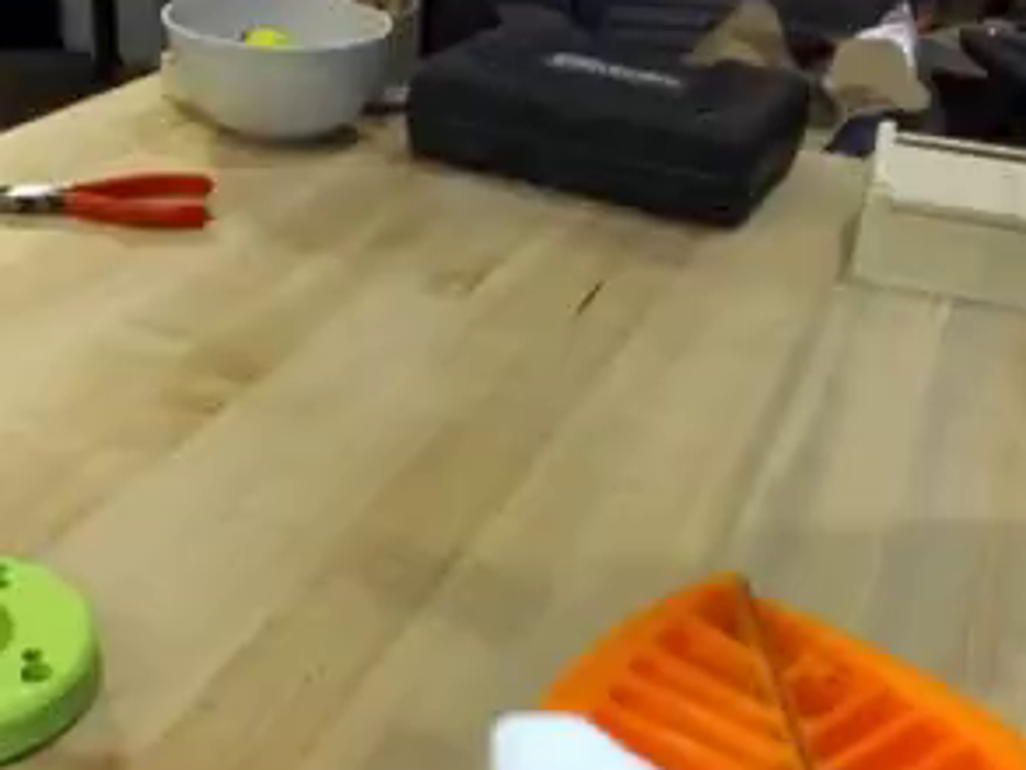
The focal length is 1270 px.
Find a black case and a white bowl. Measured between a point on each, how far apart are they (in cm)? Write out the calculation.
Black case: at (548, 106), depth ~ 78.7 cm
White bowl: at (281, 96), depth ~ 81.1 cm
Offset across the image ~ 16.8 cm
Depth offset = 81.1 - 78.7 = 2.4 cm
Total distance = sqrt(offset across the image**2 + depth offset**2) = sqrt(16.8**2 + 2.4**2) = 17.0 cm
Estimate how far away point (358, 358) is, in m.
0.615
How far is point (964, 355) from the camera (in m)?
0.663
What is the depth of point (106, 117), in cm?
88.3
